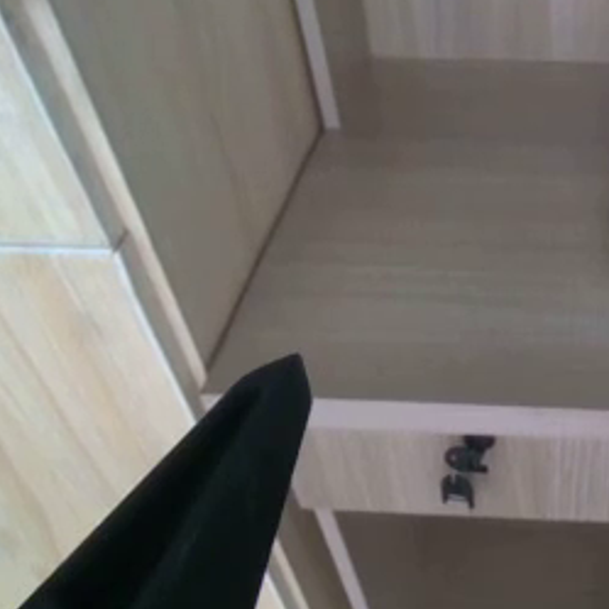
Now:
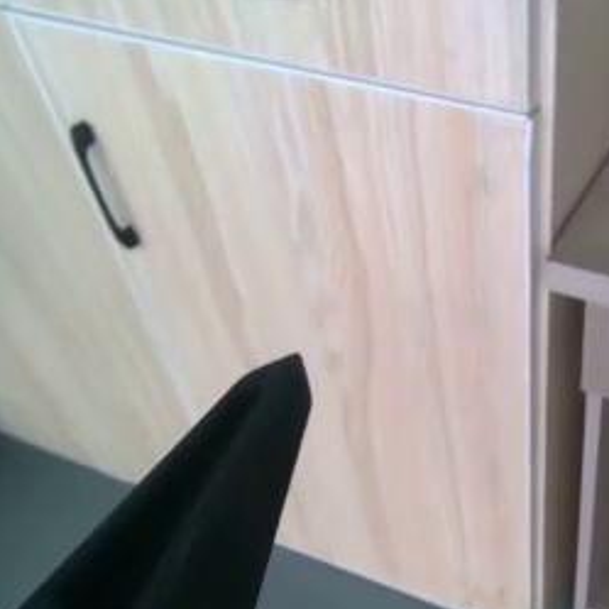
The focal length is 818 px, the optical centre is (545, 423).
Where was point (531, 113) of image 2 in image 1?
[117, 243]
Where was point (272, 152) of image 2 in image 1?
out of view
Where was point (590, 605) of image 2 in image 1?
out of view
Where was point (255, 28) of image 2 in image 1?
out of view
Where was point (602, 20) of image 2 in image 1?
[193, 108]
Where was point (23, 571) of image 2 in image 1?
out of view
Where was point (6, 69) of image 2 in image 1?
out of view
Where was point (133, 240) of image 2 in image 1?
out of view
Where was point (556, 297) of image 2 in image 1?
hidden
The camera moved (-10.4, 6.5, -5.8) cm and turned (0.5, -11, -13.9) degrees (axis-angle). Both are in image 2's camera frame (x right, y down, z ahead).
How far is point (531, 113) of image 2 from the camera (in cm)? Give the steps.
Match in image 1: (117, 243)
Lens distortion: small
With the camera's turn undone = (117, 243) rotated by (-0.5, 11, 13.9) degrees = (349, 190)
Disparity in x = 349 - 531 = -182 px
Pixels from centre = 349 - 545 = -196 px
Depth = (focal length · move right - pixels from centre · move ahead) / disparity = (818 · (-10.4) - (-196) · (-5.8)) / (-182) = (-8507.2 - 1136.8) / (-182) = -9644 / (-182) = 53.0 cm
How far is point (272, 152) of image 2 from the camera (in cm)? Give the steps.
Match in image 1: out of view, so can't triangulate
Depth by eye ≈ 61.8 cm
